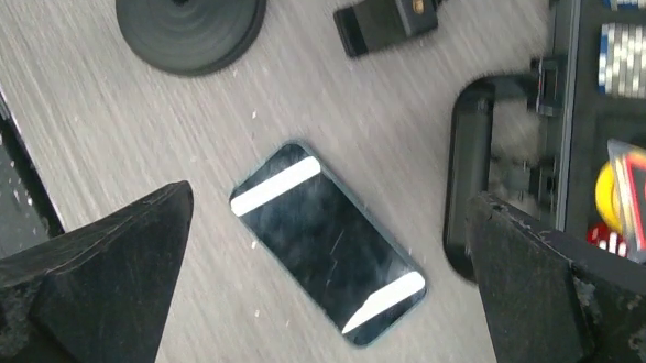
Check whether the width of the phone at pixel (x=360, y=275) is under 6.4 inches.
yes
How much distance separates the camera from the phone at pixel (x=360, y=275)? (Unit: inches)
13 inches
How long is the phone at pixel (x=360, y=275) in actual size? (Unit: inches)
6 inches
